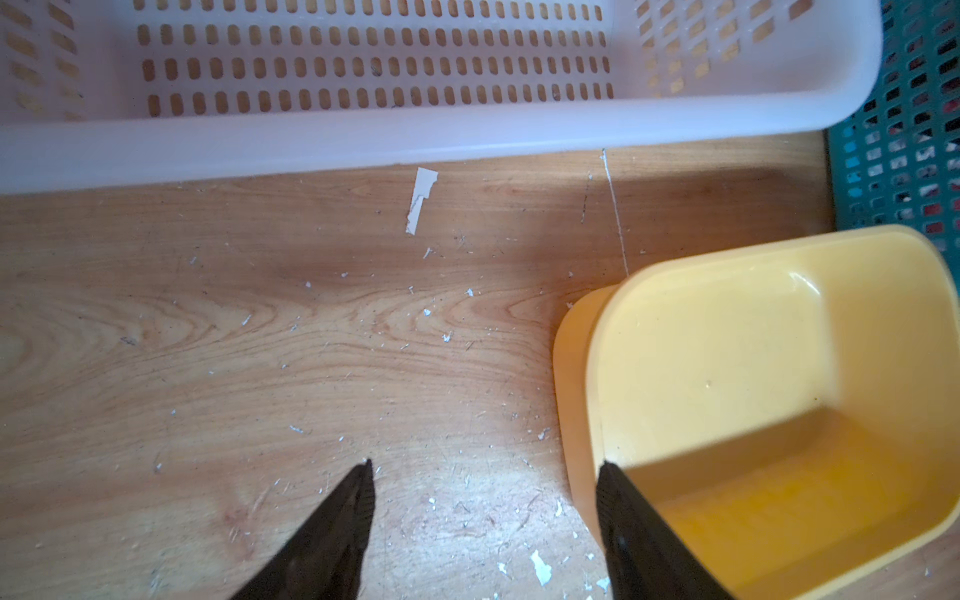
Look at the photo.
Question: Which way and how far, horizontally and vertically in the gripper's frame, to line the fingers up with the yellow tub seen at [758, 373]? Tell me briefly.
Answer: Move the gripper 193 millimetres right and 69 millimetres down.

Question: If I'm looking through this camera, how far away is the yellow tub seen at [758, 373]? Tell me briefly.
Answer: It's 237 millimetres away.

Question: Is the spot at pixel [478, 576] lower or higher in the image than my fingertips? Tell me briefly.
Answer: In the image, the spot at pixel [478, 576] appears lower than the fingertips.

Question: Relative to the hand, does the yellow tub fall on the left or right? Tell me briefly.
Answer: Right.

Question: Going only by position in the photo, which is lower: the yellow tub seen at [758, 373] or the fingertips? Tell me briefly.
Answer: The fingertips are lower in the photo.

